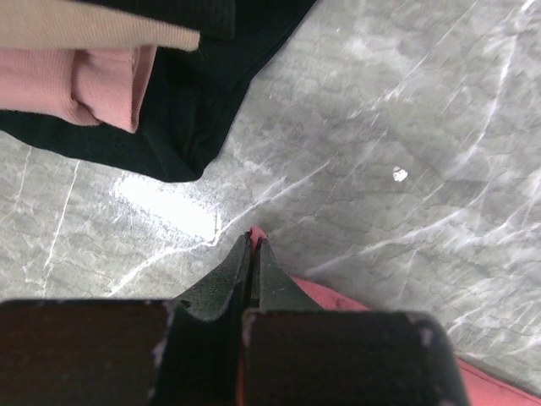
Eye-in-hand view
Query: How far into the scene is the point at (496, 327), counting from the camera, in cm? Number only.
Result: 17.2
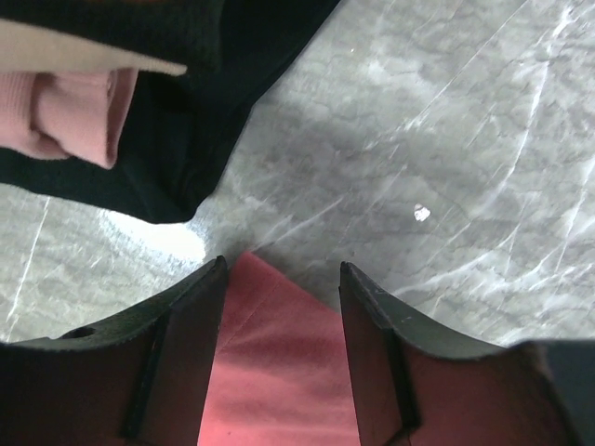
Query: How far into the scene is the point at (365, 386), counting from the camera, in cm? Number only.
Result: 9.6
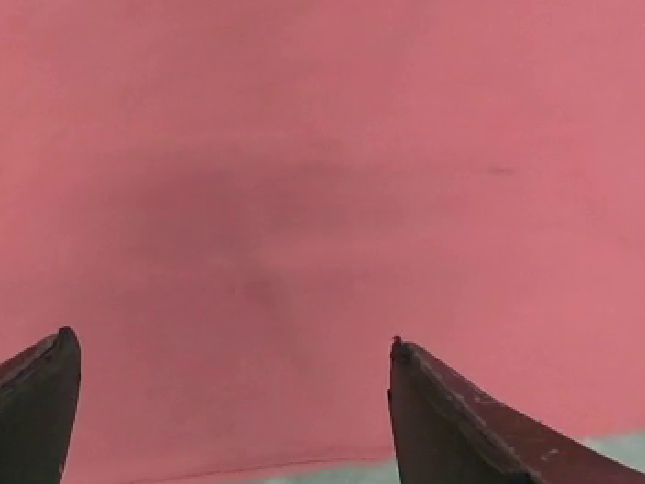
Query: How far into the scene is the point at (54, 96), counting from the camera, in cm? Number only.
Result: 24.7
